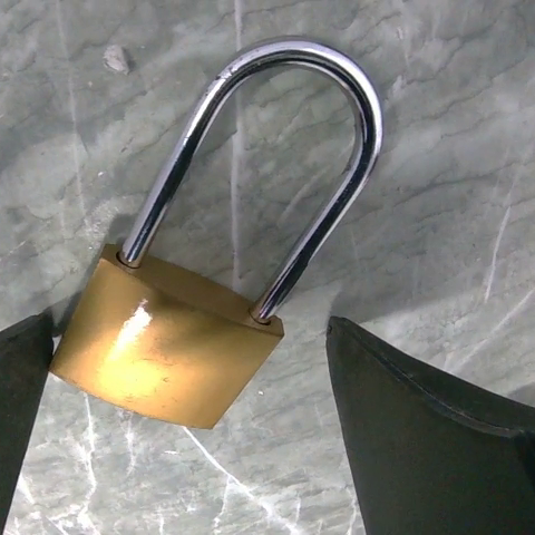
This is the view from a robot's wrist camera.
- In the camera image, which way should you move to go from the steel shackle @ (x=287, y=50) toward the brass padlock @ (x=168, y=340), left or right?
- Left.
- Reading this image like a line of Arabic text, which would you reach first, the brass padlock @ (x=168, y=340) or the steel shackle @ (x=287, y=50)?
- The steel shackle.
